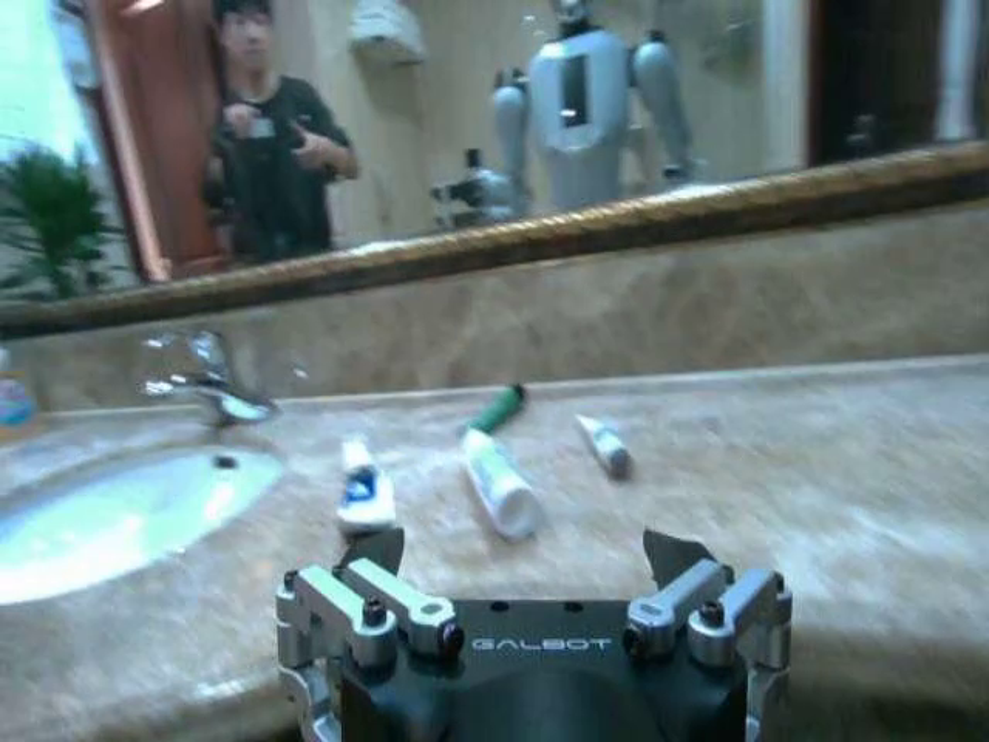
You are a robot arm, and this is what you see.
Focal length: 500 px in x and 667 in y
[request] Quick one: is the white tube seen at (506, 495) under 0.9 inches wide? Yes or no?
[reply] no
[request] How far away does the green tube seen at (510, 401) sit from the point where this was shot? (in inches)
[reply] 25.2 inches
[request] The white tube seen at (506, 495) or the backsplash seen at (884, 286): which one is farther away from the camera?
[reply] the backsplash
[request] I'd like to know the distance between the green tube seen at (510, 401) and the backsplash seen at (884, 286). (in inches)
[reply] 17.2 inches
